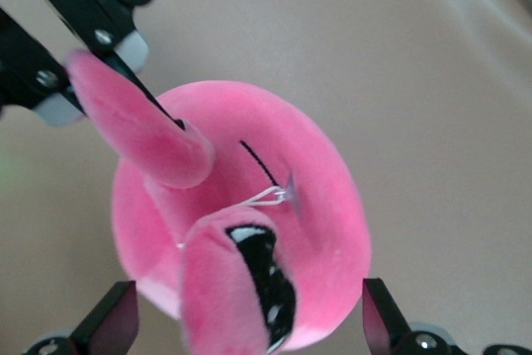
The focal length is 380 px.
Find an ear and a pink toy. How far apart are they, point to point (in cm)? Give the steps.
Ear: at (175, 155), depth ~ 17.7 cm
Pink toy: at (238, 221), depth ~ 16.5 cm
Difference across the image ~ 4.2 cm
Depth difference = 17.7 - 16.5 = 1.2 cm
Total distance = sqrt(difference across the image**2 + depth difference**2) = sqrt(4.2**2 + 1.2**2) = 4.4 cm
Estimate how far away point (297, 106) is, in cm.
58.0
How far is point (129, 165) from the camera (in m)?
0.24
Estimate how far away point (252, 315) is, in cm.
15.2
